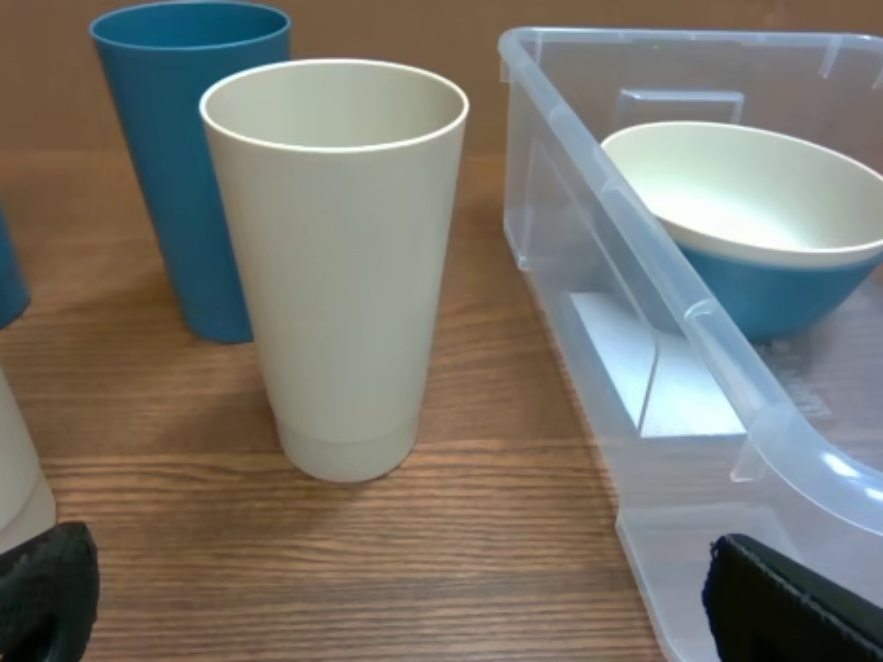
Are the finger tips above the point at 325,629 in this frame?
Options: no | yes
yes
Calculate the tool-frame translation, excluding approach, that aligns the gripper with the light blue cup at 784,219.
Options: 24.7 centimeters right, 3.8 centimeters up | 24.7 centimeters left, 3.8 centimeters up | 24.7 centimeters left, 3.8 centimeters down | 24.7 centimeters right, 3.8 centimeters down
24.7 centimeters right, 3.8 centimeters down
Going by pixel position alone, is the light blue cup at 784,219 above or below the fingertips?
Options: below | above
above
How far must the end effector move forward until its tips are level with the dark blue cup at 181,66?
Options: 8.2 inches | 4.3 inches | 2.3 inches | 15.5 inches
8.2 inches
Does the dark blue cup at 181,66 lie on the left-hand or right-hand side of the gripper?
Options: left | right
left
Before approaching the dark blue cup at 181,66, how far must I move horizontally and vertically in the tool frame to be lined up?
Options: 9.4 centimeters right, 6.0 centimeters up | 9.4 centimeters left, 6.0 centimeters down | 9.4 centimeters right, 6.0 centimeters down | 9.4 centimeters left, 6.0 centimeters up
9.4 centimeters left, 6.0 centimeters up
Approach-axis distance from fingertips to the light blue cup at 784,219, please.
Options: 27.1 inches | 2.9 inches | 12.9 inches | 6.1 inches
12.9 inches
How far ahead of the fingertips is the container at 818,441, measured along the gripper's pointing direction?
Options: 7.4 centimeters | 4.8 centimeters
4.8 centimeters
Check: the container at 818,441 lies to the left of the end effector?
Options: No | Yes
No
